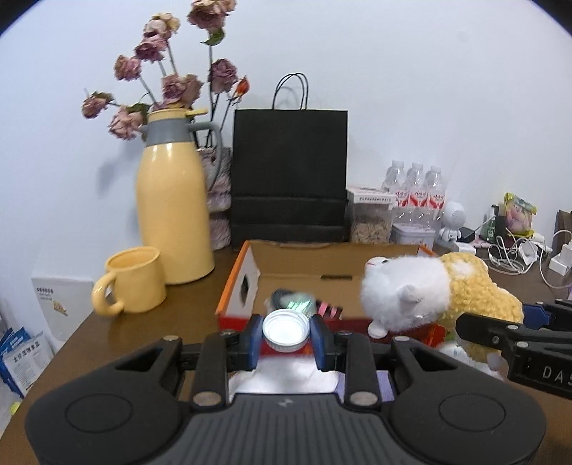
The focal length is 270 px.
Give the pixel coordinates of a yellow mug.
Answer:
(130, 280)

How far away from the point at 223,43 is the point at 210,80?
0.26 metres

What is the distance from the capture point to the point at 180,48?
0.51 metres

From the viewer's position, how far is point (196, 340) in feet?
1.05

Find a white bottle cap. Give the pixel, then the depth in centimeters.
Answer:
(286, 331), 14.2 centimeters

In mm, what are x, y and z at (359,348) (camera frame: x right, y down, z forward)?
(26, 33, 90)

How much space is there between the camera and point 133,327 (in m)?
0.34

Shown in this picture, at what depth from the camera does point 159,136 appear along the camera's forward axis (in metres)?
0.39

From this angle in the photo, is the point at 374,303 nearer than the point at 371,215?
Yes

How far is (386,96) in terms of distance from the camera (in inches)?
23.01

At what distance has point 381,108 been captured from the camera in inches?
23.59

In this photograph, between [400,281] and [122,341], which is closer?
[400,281]

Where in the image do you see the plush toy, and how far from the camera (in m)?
(428, 293), 0.158 m

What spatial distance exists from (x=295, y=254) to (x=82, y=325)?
387 millimetres

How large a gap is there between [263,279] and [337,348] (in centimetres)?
37.7

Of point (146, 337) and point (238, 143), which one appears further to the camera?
point (238, 143)

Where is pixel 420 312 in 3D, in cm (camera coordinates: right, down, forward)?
(9.1, 3.7, 16.1)

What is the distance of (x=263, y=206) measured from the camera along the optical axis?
58.5 centimetres

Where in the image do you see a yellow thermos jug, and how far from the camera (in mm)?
[173, 203], 412 mm

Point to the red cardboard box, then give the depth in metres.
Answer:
(236, 285), 0.337 metres

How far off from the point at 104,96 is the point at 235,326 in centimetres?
59.2

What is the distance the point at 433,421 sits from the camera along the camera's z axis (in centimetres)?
4.6

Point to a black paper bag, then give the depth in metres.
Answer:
(289, 179), 0.565 metres
